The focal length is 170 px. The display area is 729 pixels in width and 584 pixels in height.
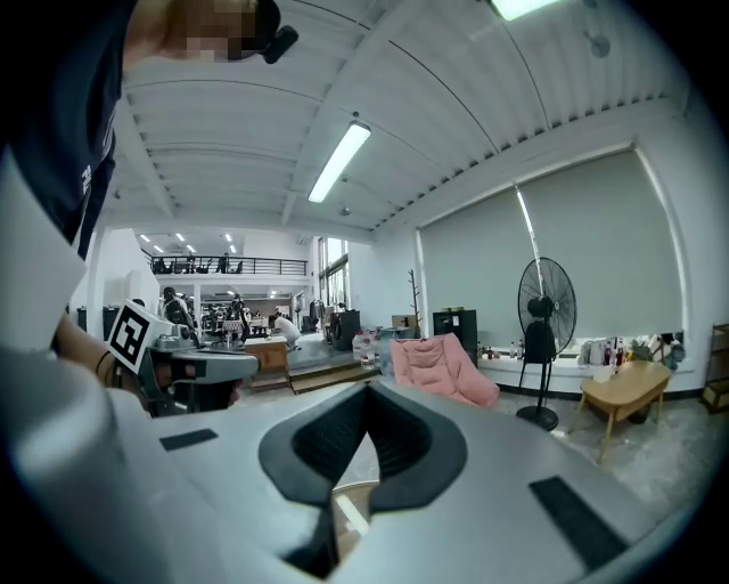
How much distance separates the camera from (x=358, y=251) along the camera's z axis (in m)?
4.602

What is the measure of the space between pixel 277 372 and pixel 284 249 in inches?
212.75

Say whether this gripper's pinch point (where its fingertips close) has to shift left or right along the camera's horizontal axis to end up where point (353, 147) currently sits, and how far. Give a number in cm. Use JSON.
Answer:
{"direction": "left", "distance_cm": 11.3}

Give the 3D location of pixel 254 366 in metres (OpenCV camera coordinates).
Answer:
(-0.131, 0.084, 0.171)

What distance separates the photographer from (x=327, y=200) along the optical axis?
102.24 inches

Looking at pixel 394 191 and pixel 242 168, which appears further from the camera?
pixel 394 191

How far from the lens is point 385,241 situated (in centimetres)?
362.2

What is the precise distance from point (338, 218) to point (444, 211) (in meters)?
1.981

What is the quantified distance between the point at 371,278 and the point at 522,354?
3242mm

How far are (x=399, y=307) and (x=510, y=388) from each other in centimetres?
227.3

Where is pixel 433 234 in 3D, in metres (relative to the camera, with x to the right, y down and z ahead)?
(1.180, -1.064, 2.845)

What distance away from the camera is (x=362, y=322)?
4.432 meters

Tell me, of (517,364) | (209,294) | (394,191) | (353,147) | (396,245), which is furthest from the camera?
(209,294)

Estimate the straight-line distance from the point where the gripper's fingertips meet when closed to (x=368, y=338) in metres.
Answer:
3.108

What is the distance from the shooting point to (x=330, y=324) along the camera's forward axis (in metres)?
4.117

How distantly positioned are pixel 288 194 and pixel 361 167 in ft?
3.509

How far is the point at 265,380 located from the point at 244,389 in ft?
1.307

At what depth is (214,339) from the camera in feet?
14.477

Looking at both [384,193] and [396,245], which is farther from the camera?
[396,245]

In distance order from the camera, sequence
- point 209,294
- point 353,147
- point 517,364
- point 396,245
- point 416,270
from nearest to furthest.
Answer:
point 353,147 < point 517,364 < point 416,270 < point 396,245 < point 209,294

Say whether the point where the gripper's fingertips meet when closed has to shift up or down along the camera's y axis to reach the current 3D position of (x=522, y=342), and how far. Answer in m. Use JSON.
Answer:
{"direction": "down", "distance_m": 0.541}

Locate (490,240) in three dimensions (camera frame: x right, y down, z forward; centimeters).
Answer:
(171.2, -75.3, 202.7)

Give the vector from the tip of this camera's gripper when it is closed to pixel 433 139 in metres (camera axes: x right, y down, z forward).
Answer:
(0.758, -1.801, 1.374)

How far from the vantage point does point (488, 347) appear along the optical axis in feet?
6.649

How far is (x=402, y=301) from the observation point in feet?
10.687

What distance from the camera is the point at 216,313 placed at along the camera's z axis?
222.43 inches

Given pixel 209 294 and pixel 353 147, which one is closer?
pixel 353 147
